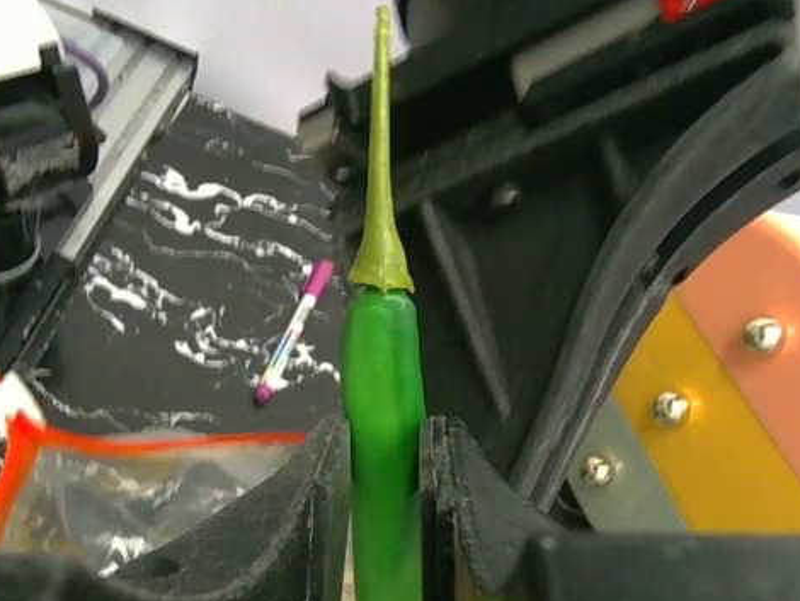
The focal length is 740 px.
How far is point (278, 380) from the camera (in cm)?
49.8
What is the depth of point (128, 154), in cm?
57.0
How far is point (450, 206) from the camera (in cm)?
15.6
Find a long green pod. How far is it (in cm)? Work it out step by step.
Pixel: (383, 404)
Edges: (342, 380), (422, 375)
Size in the image = sqrt((422 - 342)^2 + (380 - 375)^2) = 80 px
Actual size: about 1.5 cm
Depth = focal length * actual size / size in the image = 740 * 1.5 / 80 = 13.9 cm
